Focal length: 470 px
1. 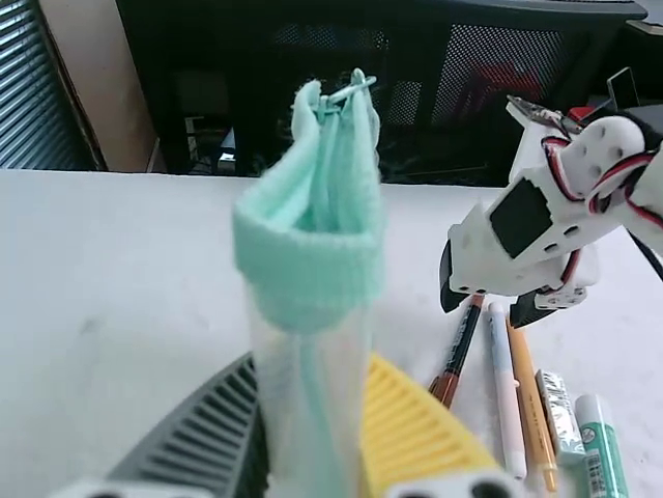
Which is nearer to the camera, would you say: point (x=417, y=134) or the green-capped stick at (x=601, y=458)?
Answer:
the green-capped stick at (x=601, y=458)
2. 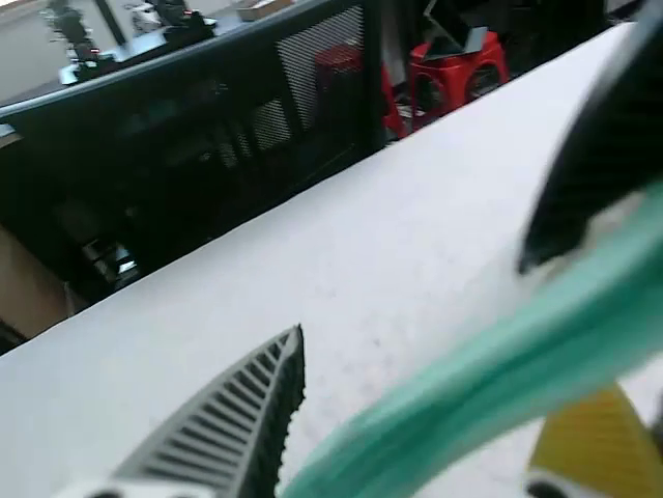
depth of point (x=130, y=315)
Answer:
471 mm
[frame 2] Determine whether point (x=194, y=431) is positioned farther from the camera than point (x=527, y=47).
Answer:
no
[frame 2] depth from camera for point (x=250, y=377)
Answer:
108 mm
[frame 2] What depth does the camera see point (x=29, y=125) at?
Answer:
478 mm
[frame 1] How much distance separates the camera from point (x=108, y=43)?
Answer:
1087 mm
